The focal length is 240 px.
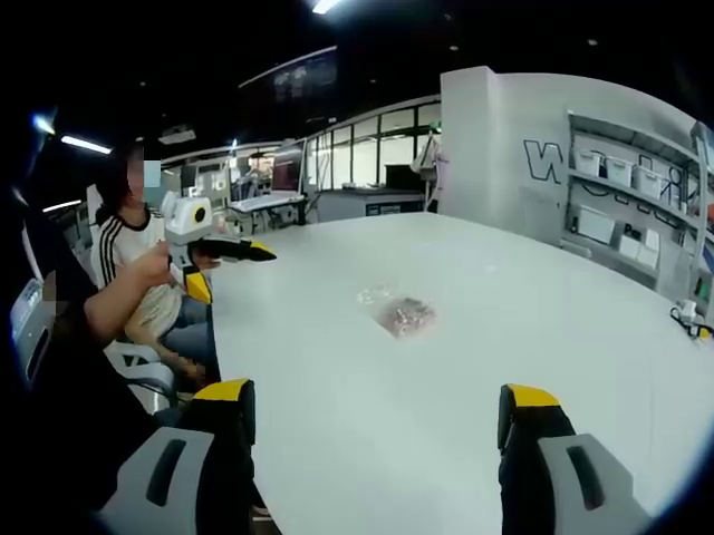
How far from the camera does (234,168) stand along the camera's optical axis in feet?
14.129

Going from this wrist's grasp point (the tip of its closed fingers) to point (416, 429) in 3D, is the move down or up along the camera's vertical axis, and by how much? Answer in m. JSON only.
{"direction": "down", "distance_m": 0.084}

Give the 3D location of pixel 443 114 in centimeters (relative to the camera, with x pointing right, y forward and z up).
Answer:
(94.4, 243.0, 214.0)

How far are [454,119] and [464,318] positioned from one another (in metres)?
3.010

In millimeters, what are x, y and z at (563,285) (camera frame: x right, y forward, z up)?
(508, 467, -22)

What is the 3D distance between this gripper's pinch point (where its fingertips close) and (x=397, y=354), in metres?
0.157

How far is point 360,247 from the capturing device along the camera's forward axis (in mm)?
678

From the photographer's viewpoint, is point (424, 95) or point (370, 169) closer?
point (424, 95)

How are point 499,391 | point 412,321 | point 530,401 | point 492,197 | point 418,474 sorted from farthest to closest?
point 492,197, point 412,321, point 499,391, point 418,474, point 530,401

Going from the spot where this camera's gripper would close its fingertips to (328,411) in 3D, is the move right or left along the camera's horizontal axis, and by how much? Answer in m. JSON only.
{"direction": "left", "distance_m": 0.052}

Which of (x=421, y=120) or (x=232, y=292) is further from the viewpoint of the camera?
(x=421, y=120)

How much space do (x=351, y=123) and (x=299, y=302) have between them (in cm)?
540.0

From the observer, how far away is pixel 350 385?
0.232 metres

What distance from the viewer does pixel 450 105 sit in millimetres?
2308

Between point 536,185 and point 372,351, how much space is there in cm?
264.7

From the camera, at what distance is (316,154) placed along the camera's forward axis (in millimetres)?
5267

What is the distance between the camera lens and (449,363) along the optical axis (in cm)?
26.0

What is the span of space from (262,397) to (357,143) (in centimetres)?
533.1

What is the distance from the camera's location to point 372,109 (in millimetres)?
3879

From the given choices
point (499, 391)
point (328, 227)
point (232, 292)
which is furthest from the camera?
point (328, 227)

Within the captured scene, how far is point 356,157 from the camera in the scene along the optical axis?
4.689 meters

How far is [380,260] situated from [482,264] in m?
0.272

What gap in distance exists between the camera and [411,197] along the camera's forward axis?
2.852m

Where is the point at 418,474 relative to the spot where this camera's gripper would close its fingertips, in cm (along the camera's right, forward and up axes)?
(2.7, 0.9, -10.3)

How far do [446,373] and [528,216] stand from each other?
8.375 feet

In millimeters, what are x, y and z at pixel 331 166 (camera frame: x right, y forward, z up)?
(-957, 5230, 2707)

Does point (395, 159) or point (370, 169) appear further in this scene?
point (370, 169)
